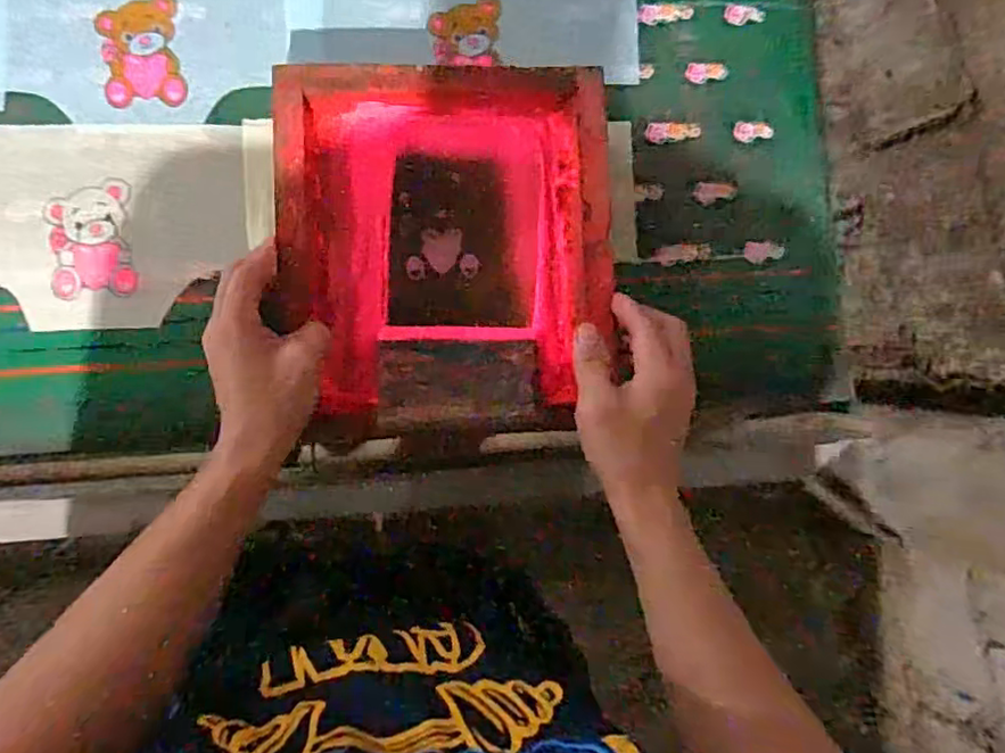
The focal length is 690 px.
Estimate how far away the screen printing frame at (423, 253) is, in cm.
51.3
